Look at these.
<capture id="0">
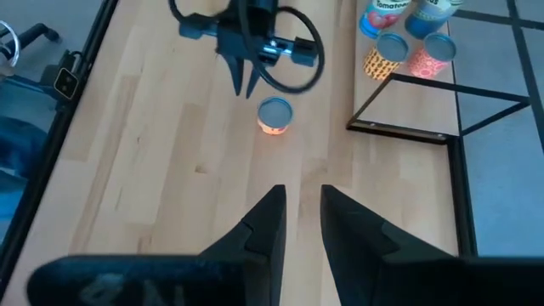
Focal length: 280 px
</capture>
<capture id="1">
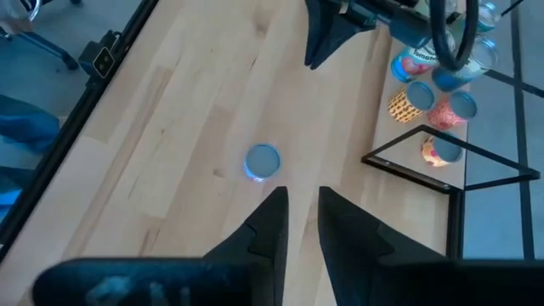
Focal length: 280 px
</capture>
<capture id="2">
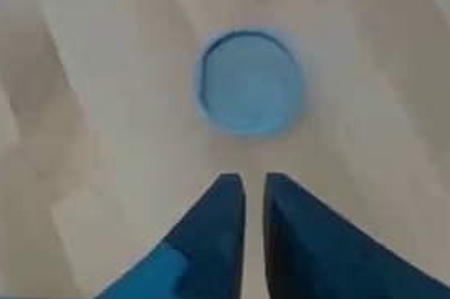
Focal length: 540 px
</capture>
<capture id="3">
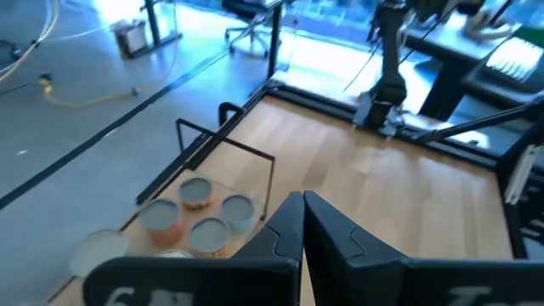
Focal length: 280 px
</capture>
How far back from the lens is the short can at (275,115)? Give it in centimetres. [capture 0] 50.1 cm
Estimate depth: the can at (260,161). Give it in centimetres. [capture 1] 50.6 cm
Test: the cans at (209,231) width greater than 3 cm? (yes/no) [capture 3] Yes
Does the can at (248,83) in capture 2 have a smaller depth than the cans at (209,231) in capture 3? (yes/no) Yes
